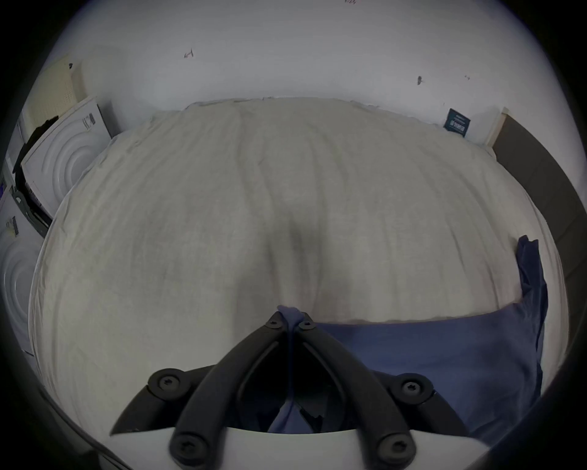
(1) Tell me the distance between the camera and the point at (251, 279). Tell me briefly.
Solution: 13.2 cm or so.
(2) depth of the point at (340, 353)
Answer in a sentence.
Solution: The camera is 6.1 cm from the point at (340, 353).
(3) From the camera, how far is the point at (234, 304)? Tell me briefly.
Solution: Roughly 12.1 cm.
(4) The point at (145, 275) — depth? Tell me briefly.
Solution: 13.0 cm.
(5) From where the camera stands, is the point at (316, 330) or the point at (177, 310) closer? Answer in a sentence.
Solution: The point at (316, 330) is closer to the camera.
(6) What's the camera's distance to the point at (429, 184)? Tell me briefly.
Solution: Roughly 20.9 cm.
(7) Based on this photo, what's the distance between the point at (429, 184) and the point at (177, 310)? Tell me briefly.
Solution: Just about 35.0 cm.
